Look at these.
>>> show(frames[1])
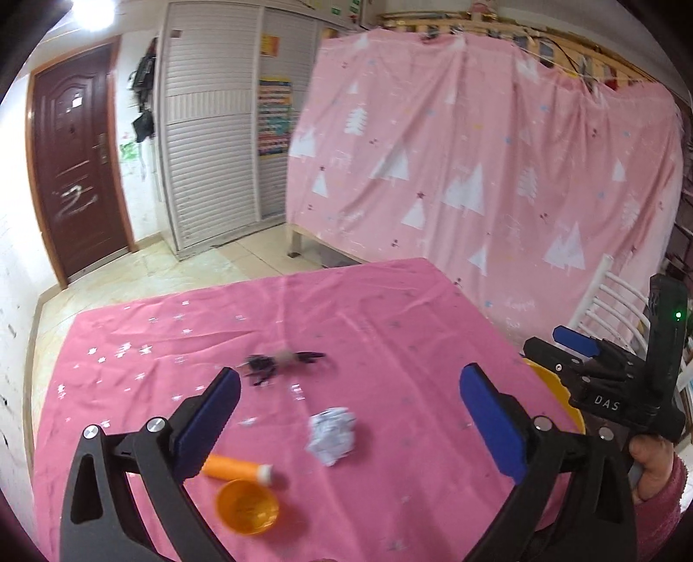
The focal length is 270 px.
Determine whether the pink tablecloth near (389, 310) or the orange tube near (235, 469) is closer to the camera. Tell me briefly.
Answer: The orange tube is nearer.
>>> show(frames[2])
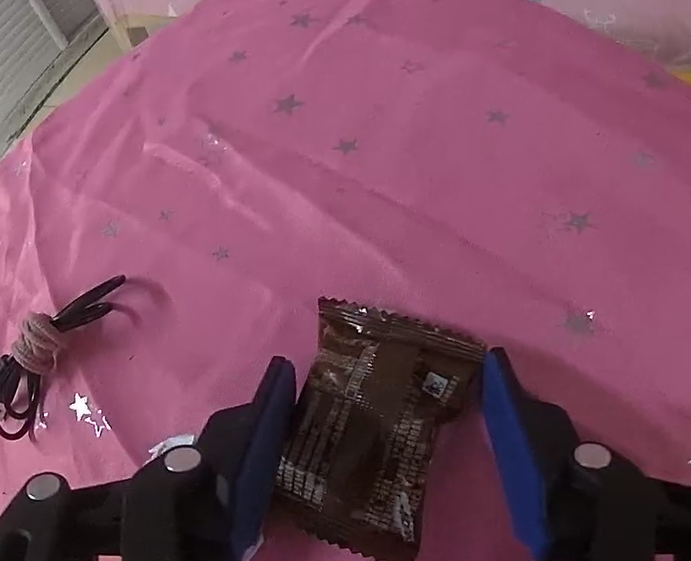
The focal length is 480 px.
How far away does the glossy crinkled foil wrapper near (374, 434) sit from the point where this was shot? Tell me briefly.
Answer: 10.8 centimetres.
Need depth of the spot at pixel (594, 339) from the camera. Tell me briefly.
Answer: The depth is 12.2 centimetres.
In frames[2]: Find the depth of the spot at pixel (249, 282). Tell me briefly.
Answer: It's 15.4 centimetres away.
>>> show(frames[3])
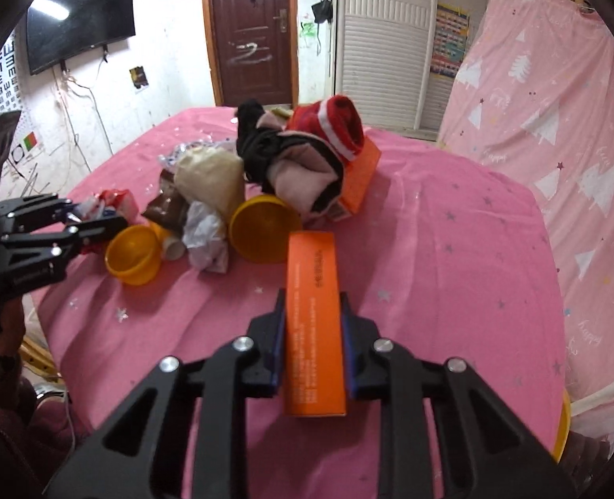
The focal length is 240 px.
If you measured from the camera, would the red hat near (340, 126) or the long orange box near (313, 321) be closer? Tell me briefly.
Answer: The long orange box is nearer the lens.
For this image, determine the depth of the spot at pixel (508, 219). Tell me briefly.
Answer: I'd say 17.3 centimetres.
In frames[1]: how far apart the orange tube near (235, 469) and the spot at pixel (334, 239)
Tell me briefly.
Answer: Approximately 141.8 centimetres.
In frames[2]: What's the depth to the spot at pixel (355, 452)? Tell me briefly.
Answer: I'd estimate 10.6 centimetres.
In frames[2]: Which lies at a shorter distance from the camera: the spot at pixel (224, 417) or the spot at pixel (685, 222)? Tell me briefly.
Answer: The spot at pixel (224, 417), by the look of it.
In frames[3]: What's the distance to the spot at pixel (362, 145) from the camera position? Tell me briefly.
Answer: The depth is 15.9 centimetres.
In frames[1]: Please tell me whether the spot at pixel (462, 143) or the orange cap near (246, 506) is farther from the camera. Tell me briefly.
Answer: The spot at pixel (462, 143) is farther.
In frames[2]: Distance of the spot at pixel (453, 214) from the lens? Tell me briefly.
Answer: It's about 15.0 centimetres away.
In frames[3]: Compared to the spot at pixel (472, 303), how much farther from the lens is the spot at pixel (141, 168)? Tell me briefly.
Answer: It's 11.0 centimetres deeper.
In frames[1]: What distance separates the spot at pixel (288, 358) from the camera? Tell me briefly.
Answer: It's 22.7 centimetres away.
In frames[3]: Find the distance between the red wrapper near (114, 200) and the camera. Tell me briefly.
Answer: About 14.7 centimetres from the camera.
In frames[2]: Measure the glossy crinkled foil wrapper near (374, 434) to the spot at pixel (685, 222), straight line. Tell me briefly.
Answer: That's roughly 12.1 centimetres.
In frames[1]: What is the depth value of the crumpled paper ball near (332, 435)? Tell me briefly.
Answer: Close to 17.0 centimetres.
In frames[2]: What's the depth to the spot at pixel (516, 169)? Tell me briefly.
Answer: 15.3 centimetres.
